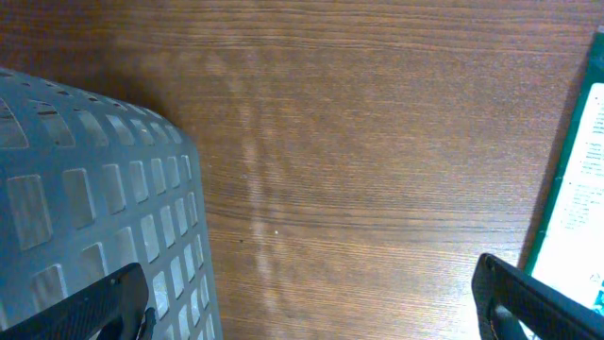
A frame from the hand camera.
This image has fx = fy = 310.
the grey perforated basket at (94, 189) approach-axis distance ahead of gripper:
5.8 centimeters
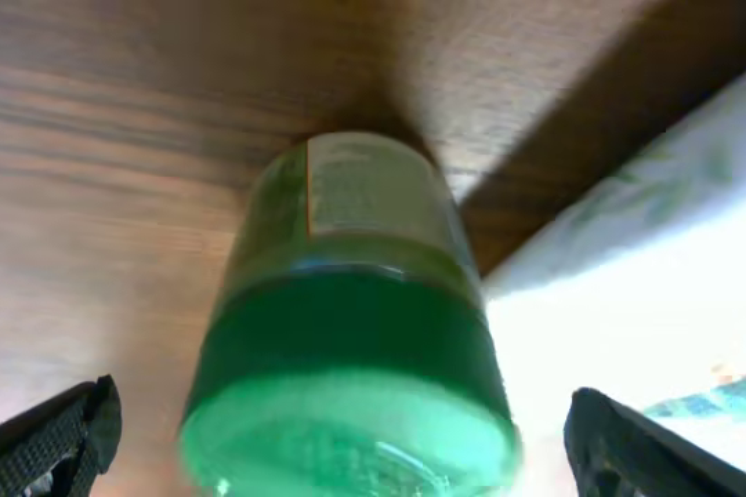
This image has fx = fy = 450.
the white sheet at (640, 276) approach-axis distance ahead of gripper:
2.8 centimeters
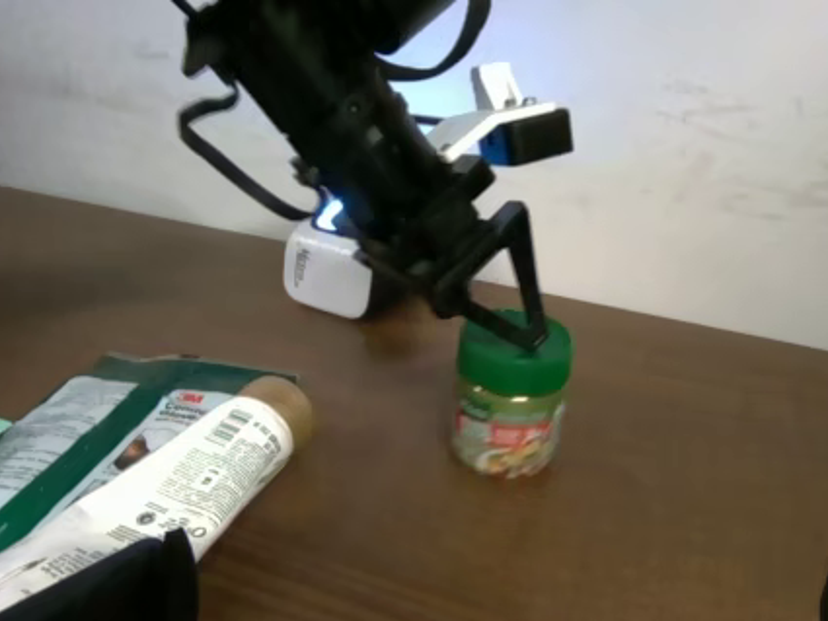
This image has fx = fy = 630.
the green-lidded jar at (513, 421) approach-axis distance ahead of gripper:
23.7 centimeters
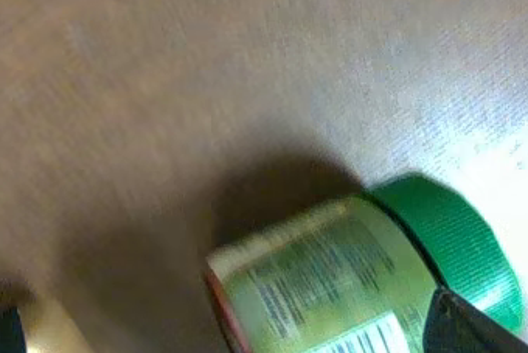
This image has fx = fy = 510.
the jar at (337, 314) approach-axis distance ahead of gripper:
3.6 centimeters
